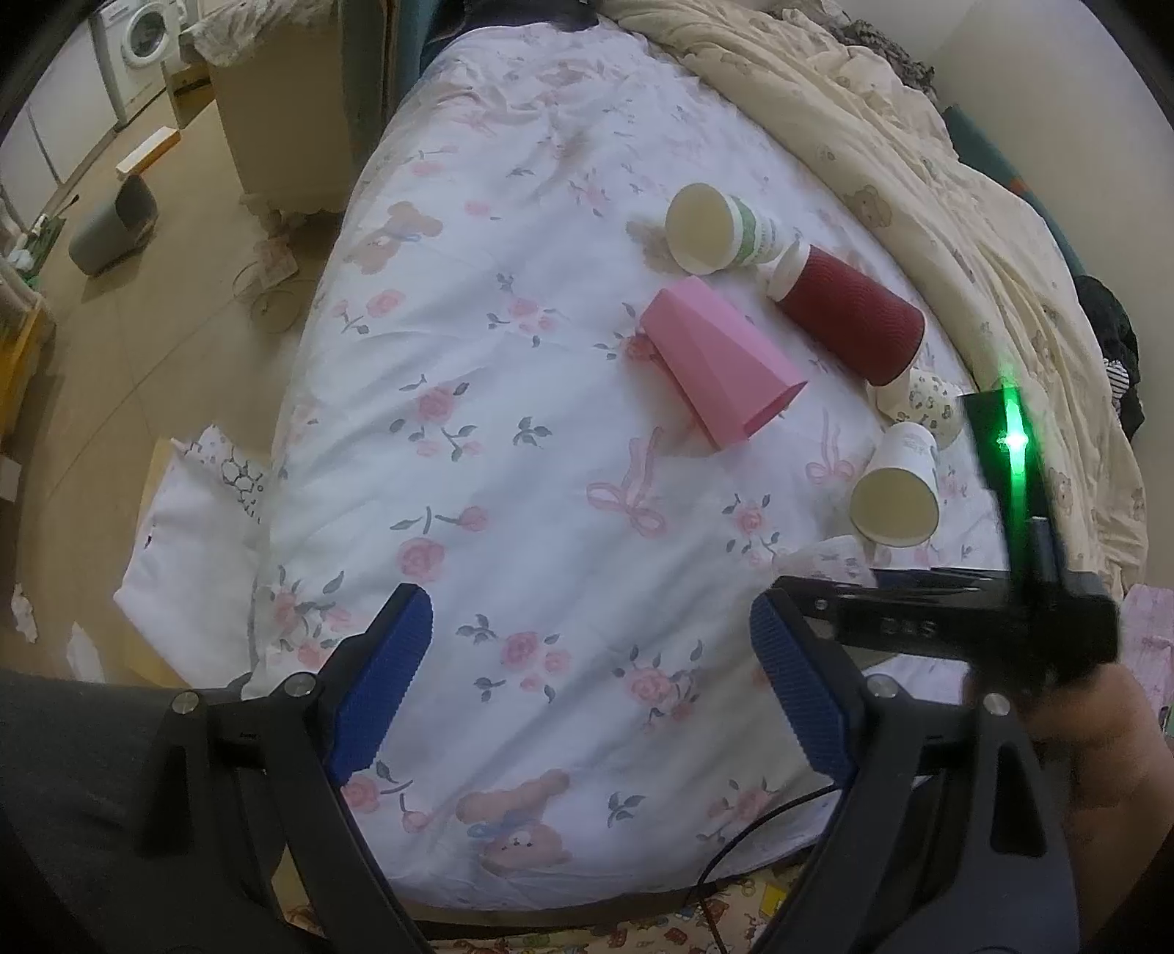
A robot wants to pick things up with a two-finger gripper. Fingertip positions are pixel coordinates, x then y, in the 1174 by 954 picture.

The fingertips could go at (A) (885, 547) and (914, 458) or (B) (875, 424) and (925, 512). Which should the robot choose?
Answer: B

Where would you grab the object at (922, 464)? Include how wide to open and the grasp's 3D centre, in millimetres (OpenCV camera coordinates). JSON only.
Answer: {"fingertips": [[874, 446], [925, 550]], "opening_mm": 89, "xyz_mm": [220, 20, 264]}

